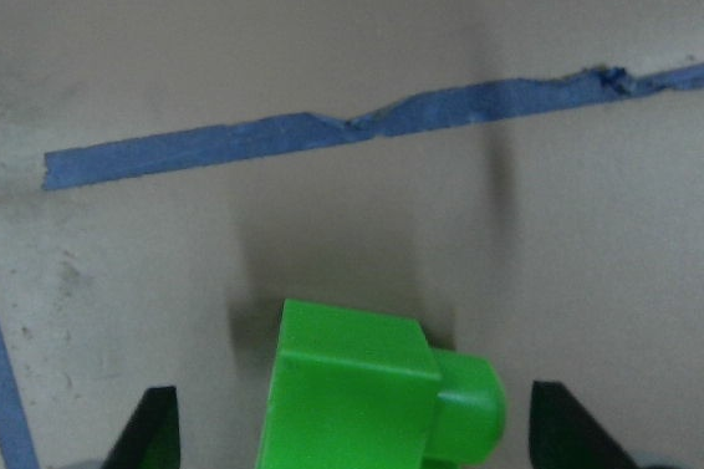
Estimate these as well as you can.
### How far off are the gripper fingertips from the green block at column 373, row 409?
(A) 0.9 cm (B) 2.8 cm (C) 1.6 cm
(B)

